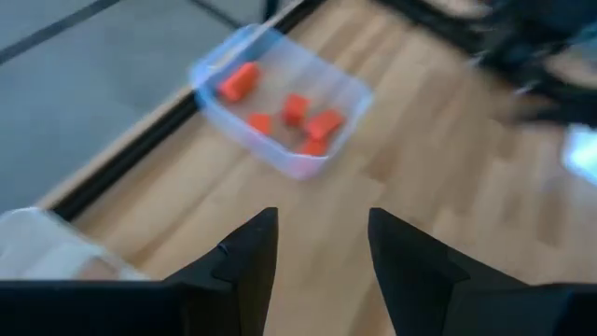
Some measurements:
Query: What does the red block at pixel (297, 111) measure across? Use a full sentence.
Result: From the image, the width of the red block at pixel (297, 111) is estimated at 1.2 inches.
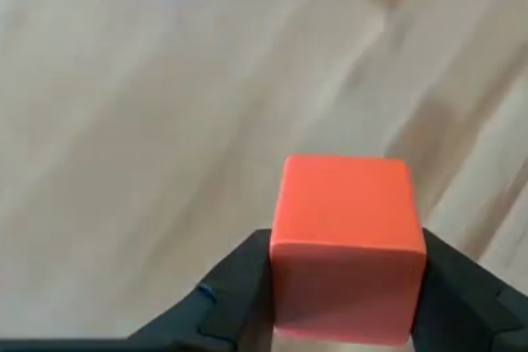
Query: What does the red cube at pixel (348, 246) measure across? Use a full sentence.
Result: From the image, the width of the red cube at pixel (348, 246) is estimated at 1.2 inches.
